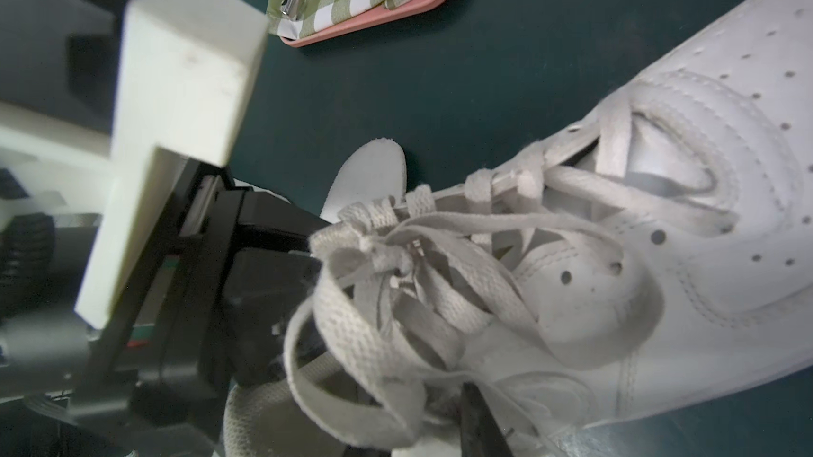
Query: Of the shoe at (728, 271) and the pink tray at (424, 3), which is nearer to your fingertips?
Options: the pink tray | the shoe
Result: the shoe
